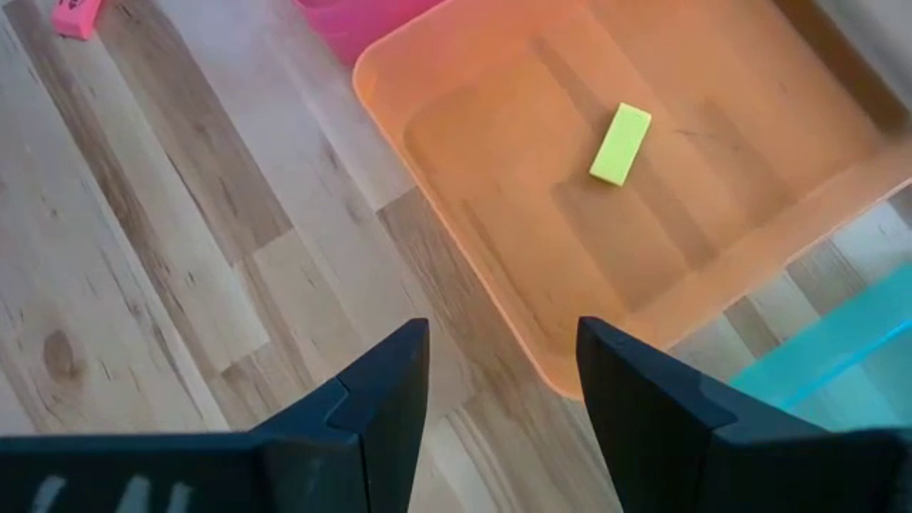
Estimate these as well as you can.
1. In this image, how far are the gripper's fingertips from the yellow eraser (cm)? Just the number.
19.2
